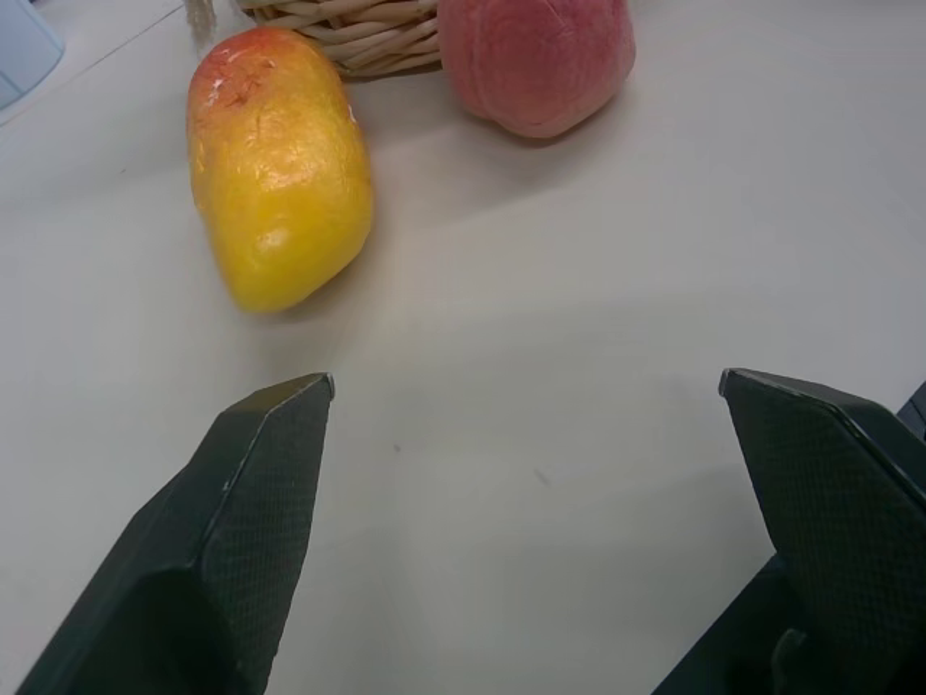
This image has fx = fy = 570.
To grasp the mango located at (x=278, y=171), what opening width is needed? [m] 0.05 m
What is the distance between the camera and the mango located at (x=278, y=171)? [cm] 15 cm
